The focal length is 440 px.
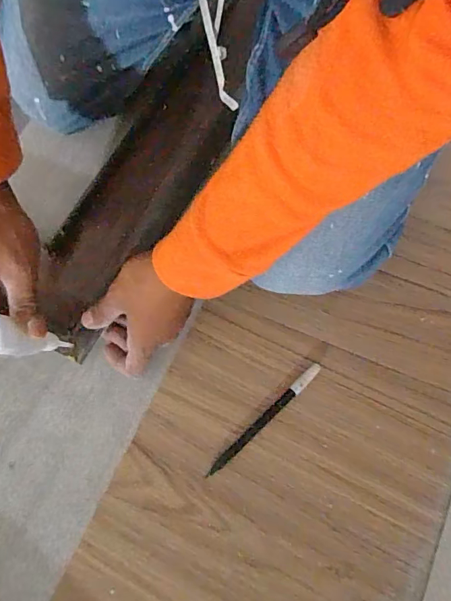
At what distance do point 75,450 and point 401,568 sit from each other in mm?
311

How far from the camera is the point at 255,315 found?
0.45 metres

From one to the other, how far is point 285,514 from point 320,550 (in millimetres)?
41

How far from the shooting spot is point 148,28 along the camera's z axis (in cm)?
41.6

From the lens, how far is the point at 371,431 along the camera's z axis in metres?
0.41

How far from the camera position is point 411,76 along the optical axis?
8.42 inches

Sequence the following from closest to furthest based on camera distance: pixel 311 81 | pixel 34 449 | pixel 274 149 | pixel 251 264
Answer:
pixel 311 81 < pixel 274 149 < pixel 251 264 < pixel 34 449

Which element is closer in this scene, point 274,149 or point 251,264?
point 274,149

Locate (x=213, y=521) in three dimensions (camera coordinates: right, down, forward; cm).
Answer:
(-1.1, 20.0, 39.4)

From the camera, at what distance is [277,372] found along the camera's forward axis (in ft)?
1.43

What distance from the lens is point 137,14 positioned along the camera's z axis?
15.85 inches

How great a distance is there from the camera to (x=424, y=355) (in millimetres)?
439

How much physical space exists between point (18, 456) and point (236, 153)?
0.35 m

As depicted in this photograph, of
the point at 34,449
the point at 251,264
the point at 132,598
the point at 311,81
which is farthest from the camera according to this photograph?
the point at 34,449

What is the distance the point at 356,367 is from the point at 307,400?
59 mm

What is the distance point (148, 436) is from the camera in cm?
42.1

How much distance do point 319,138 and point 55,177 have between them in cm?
36.7

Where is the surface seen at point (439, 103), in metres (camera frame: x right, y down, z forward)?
(0.109, -0.100, 0.223)

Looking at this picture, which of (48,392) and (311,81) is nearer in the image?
(311,81)

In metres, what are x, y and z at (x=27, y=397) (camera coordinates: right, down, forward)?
(-0.198, 0.097, 0.437)

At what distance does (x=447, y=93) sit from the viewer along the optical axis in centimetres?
21.9

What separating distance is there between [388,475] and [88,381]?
299 millimetres

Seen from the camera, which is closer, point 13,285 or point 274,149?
point 274,149
